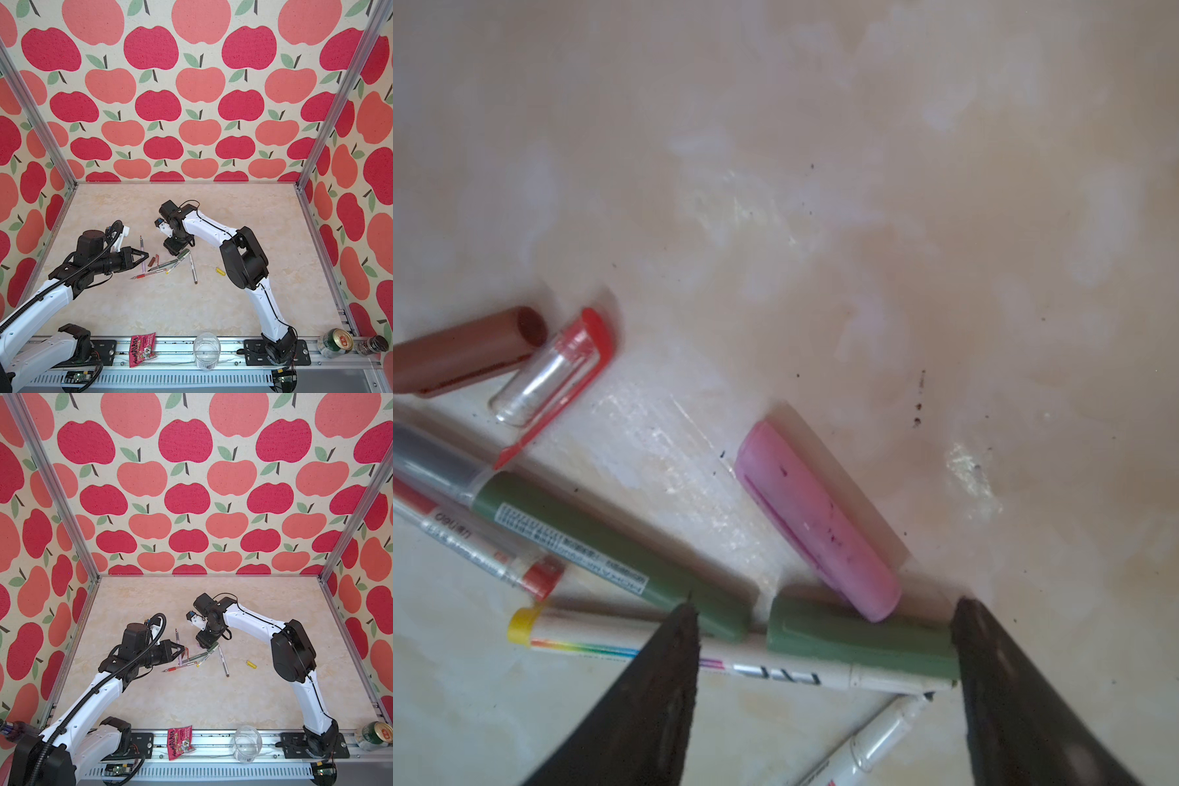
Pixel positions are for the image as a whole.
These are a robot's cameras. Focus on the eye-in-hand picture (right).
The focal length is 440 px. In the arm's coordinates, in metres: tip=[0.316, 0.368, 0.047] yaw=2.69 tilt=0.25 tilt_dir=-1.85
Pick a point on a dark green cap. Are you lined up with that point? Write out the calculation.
Dark green cap: at (858, 637)
Going straight down, the gripper lands at: (824, 559)
Gap right in the image ≈ 0.009 m
Gap up in the image ≈ -0.022 m
Image right, in the arm's axes = (cos(yaw), sin(yaw)) = (cos(2.69), sin(2.69)) = (-0.900, 0.436)
Image up, in the arm's axes = (-sin(yaw), cos(yaw)) = (-0.436, -0.900)
Move = gap right * image right + gap up * image up = 0.009 * (-0.900, 0.436) + (-0.022) * (-0.436, -0.900) = (0.001, 0.024) m
Goal = tip + move = (0.316, 0.368) + (0.001, 0.024) = (0.317, 0.392) m
Length of the move = sqrt(0.001^2 + 0.024^2) = 0.024 m
Lined up (within 0.02 m)? 0.024 >= 0.02, so no
